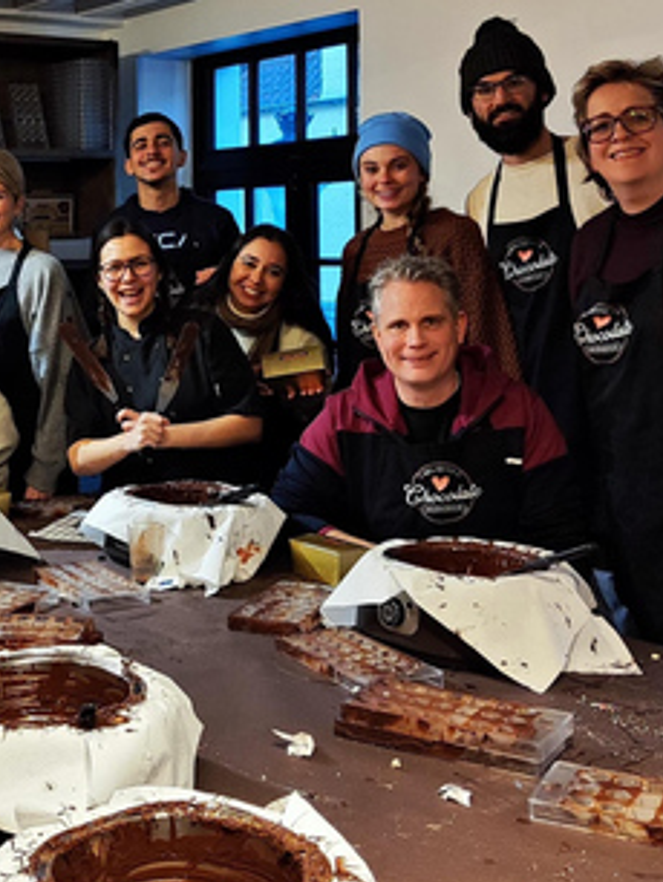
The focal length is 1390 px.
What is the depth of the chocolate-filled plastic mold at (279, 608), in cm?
206.6
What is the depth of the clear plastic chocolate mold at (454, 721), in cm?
158.3
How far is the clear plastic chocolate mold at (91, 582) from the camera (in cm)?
227.3
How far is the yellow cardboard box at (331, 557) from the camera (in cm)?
229.9
